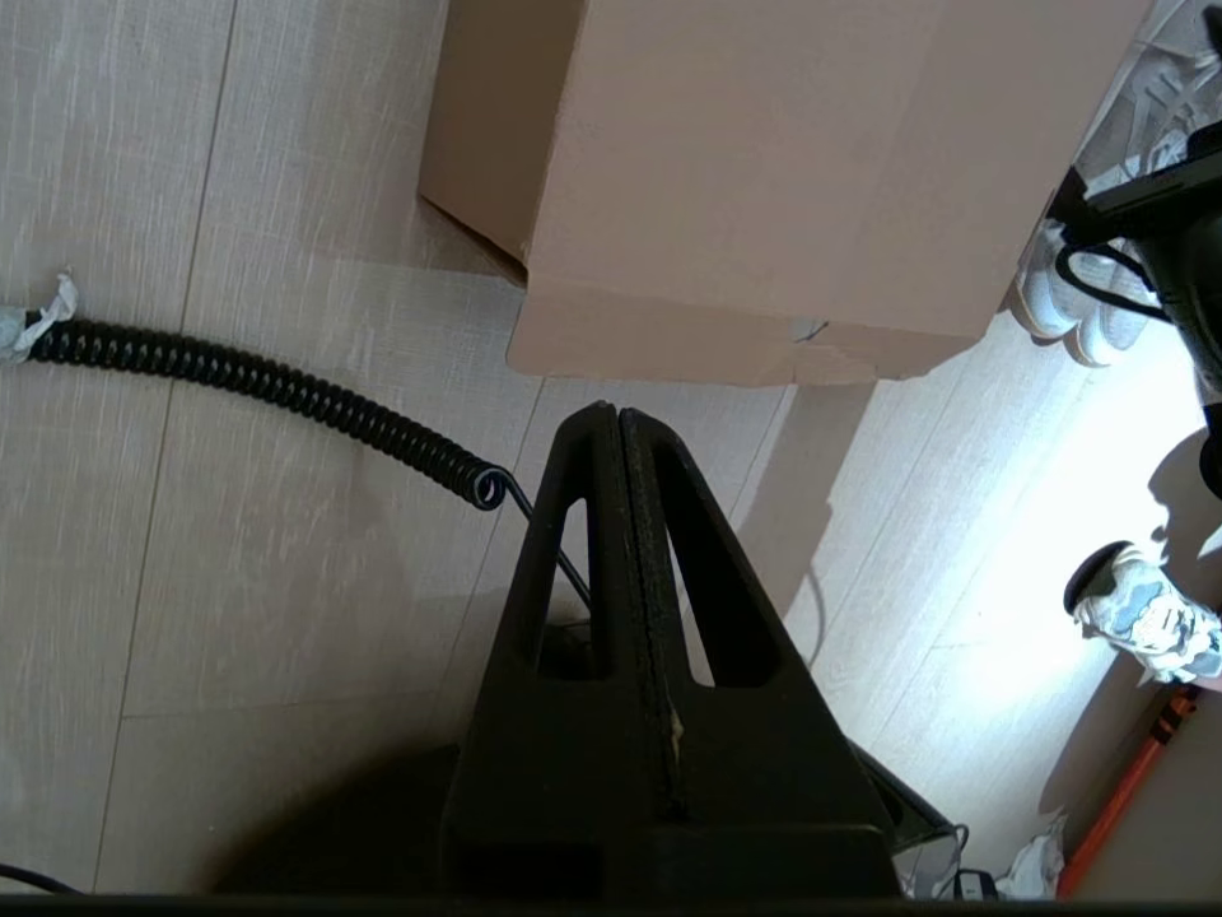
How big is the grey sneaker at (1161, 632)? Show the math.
True size: about 20.0 cm
Edge pixels: (1082, 567), (1214, 675)
Size in the image = sqrt((1214 - 1082)^2 + (675 - 567)^2) = 171 px
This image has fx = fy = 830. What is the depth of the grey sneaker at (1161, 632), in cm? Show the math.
Depth = focal length * true size / size in the image = 830 * 20.0 / 171 = 97.1 cm
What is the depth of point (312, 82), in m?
0.387
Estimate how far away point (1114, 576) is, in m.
0.969
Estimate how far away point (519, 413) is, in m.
0.524
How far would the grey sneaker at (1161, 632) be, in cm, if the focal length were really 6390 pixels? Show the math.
Depth = focal length * true size / size in the image = 6390 * 20.0 / 171 = 747.4 cm
